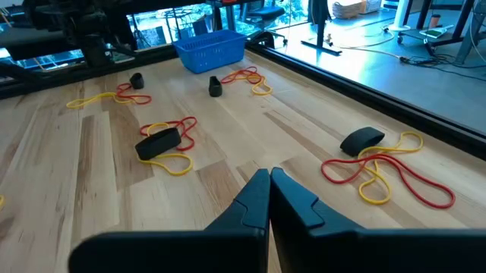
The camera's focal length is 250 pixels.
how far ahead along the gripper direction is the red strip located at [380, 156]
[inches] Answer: 6.1 in
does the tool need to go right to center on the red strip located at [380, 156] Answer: yep
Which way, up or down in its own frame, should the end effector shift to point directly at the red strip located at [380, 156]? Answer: down
